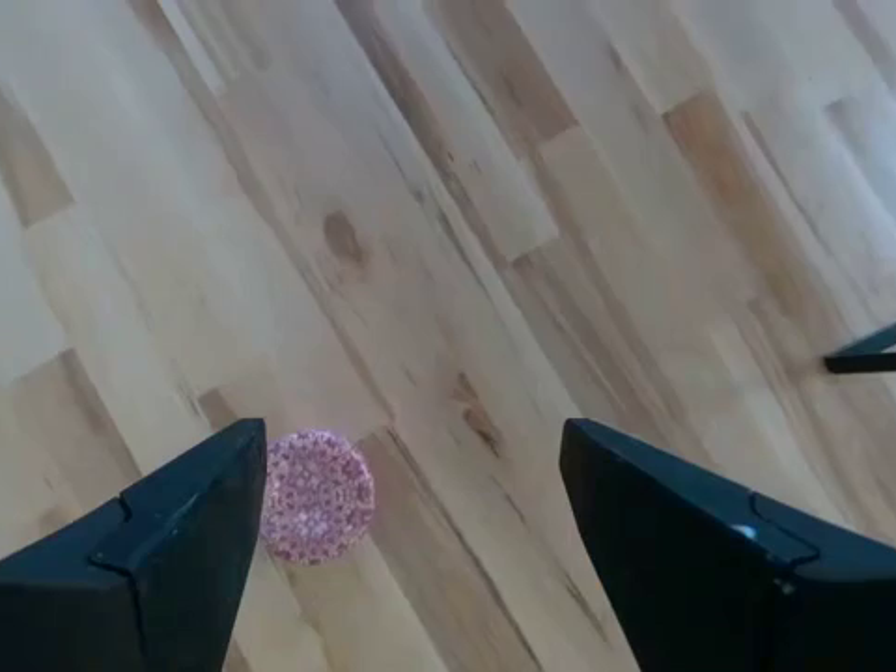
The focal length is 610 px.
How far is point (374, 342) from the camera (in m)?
0.33
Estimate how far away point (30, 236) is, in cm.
32.4
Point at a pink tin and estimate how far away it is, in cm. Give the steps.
Pixel: (316, 495)
Opposite edges: (314, 562), (325, 430)
Apparent size = √((325 - 314)² + (562 - 430)²) = 132 px
Real size ≈ 6.0 cm
Distance = focal length · real size / apparent size = 610 · 6.0 / 132 = 27.7 cm
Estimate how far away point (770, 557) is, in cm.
6.0
